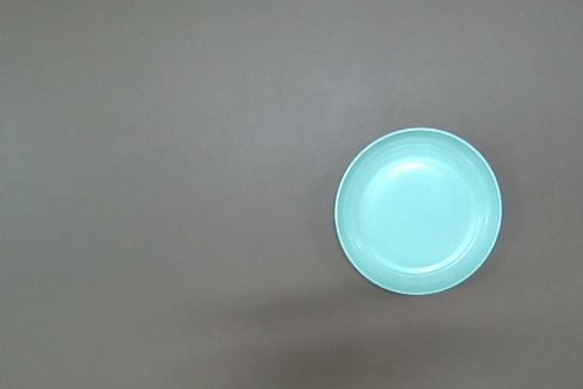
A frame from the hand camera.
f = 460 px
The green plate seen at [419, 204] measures 0.20 m across.
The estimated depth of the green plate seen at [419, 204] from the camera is 0.56 m.
